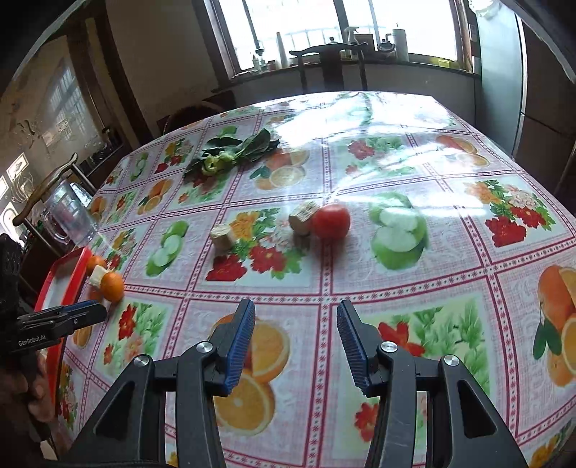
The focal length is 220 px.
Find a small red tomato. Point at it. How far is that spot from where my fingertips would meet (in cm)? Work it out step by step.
Where the fingertips would meet: pixel (295, 308), depth ≈ 12.9 cm
Small red tomato: pixel (331, 221), depth ≈ 17.6 cm
Ahead = object depth - fingertip depth = 17.6 - 12.9 = 4.7 cm
Right of the fingertips ≈ 2.9 cm
Down from the fingertips ≈ -5.7 cm
Straight-line distance = √(ahead² + right² + down²) = √(4.7² + 2.9² + (-5.7)²) = 7.9 cm
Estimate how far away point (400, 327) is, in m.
0.12
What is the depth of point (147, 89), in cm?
115.7
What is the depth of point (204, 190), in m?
0.30
